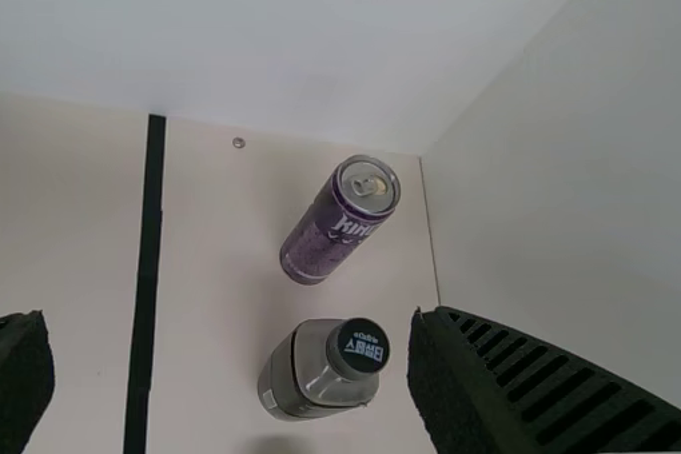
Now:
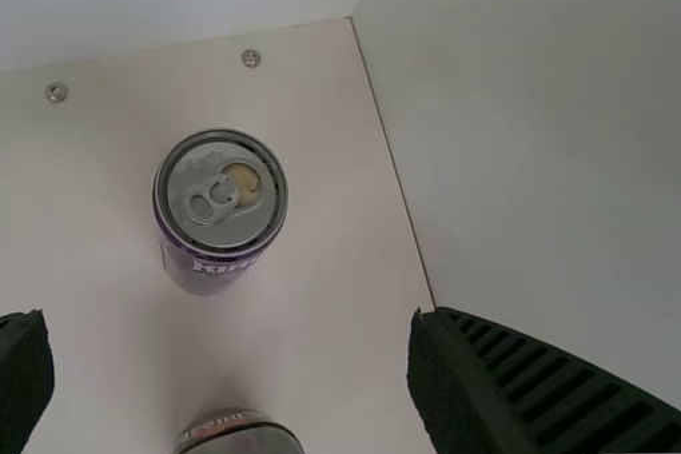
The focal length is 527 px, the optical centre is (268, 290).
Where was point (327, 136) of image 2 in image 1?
[395, 218]
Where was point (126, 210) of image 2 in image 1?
[264, 220]
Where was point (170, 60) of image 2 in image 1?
[309, 148]
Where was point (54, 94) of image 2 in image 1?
[238, 143]
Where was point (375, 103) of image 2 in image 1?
[427, 208]
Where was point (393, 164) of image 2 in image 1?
[432, 247]
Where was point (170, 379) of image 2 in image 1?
[267, 330]
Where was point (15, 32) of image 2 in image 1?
[237, 103]
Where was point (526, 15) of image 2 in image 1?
[530, 156]
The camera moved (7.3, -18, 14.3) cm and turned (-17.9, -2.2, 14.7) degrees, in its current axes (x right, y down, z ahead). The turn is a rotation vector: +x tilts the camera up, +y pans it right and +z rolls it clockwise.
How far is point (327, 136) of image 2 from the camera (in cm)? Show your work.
Same point in image 1: (395, 218)
Lens distortion: small
Without the rotation = (395, 218) rotated by (17.9, 2.2, -14.7) degrees = (384, -1)
Shift in y = -1 - 136 = -137 px
Pixels from centre = -1 - 290 = -291 px
Depth = (focal length × move down - pixels from centre × move ahead) / shift = (527 × (-18) - (-291) × 14.3) / (-137) = (-9486 - (-4161.3)) / (-137) = -5324.7 / (-137) = 38.9 cm
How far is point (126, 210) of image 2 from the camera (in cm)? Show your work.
Same point in image 1: (264, 220)
Lens distortion: small
Without the rotation = (264, 220) rotated by (17.9, 2.2, -14.7) degrees = (243, 42)
Shift in y = 42 - 210 = -168 px
Pixels from centre = 42 - 290 = -248 px
Depth = (focal length × move down - pixels from centre × move ahead) / shift = (527 × (-18) - (-248) × 14.3) / (-168) = (-9486 - (-3546.4)) / (-168) = -5939.6 / (-168) = 35.4 cm
